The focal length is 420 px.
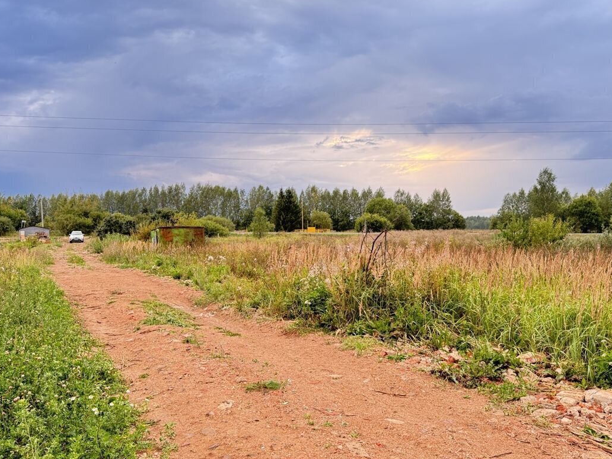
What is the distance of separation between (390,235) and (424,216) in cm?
5410

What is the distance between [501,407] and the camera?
3.93m

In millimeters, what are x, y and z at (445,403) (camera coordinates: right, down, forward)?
(1342, 1674, 4065)

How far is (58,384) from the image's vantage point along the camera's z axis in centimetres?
405

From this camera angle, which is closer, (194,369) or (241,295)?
(194,369)

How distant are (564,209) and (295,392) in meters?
53.5

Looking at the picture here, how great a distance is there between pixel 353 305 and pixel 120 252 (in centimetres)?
1608

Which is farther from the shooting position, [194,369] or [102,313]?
[102,313]

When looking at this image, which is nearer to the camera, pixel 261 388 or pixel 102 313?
pixel 261 388

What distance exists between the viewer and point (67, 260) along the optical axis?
20971mm

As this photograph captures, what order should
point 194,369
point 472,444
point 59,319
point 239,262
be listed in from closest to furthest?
point 472,444, point 194,369, point 59,319, point 239,262

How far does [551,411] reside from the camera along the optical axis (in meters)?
3.79

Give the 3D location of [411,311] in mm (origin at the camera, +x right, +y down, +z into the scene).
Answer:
(1564, 1215, 6209)

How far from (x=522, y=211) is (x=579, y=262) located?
2222 inches

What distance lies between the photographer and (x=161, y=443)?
3273 millimetres

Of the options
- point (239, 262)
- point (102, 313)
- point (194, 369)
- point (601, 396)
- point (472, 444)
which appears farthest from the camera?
point (239, 262)

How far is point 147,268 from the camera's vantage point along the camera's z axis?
1513cm

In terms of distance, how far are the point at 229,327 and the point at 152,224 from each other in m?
22.2

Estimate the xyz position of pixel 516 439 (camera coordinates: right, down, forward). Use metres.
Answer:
(1.67, 1.66, 3.36)

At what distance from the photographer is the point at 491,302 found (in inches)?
235

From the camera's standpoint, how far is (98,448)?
2.99 metres

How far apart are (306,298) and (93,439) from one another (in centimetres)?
454

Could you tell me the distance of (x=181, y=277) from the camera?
41.8ft
